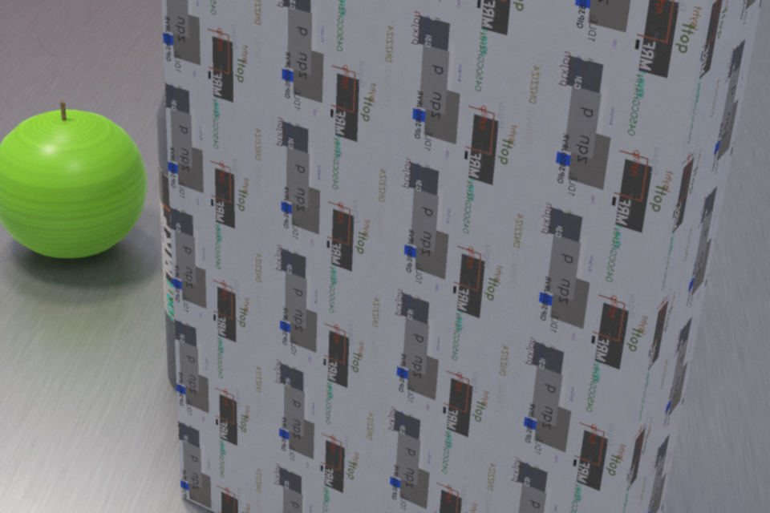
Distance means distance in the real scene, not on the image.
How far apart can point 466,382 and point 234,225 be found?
0.103 m

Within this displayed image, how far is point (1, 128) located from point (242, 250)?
427 millimetres

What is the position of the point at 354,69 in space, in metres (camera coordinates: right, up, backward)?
(-0.010, 0.061, -0.455)

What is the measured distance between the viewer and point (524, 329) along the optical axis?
464 mm

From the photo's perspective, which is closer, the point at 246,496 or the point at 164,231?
the point at 246,496

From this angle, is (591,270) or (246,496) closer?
(591,270)

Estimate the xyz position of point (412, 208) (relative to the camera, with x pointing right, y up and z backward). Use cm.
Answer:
(0.9, 1.6, -46.8)

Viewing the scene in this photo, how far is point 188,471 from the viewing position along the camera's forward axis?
59.3 centimetres

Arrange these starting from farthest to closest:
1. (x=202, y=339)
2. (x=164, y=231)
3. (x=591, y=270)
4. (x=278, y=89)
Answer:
(x=164, y=231), (x=202, y=339), (x=278, y=89), (x=591, y=270)

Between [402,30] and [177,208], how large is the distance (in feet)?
0.433

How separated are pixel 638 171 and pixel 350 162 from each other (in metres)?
0.104

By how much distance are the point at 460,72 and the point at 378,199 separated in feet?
0.198

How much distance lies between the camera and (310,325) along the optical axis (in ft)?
1.696

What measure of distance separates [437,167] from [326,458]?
0.474 ft

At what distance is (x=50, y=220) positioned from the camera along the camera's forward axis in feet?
2.368

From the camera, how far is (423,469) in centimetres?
51.8

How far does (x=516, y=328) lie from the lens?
46.6 centimetres

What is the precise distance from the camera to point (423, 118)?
0.449 m

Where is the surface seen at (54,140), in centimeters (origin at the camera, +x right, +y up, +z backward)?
(-17.0, 6.0, -72.3)

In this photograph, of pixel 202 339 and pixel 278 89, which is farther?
pixel 202 339

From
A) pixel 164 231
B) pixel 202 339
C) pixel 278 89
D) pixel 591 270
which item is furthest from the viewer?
pixel 164 231

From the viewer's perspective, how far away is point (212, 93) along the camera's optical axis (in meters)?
0.493

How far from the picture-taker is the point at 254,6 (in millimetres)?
466
